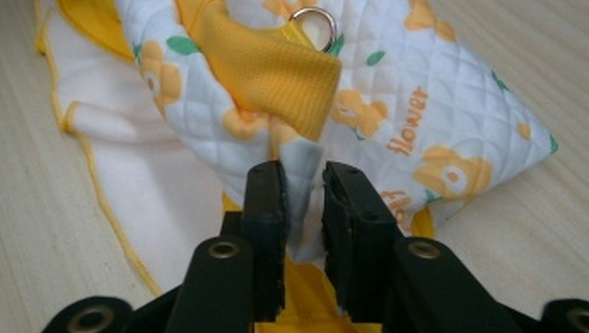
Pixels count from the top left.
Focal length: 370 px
[request] Depth check: is the point at (x=198, y=5) in front of the point at (x=502, y=164) from the camera's point of view? Write 1 for yes and 0 for no.
[reply] 1
[request] From where this photo was taken, how far away is the point at (x=192, y=120)? Tell me briefly.
[reply] Looks like 0.096 m.
[request] How much is the distance from the point at (x=263, y=108) to the point at (x=381, y=245)? Tell me briefly.
[reply] Around 0.041 m, point to point.
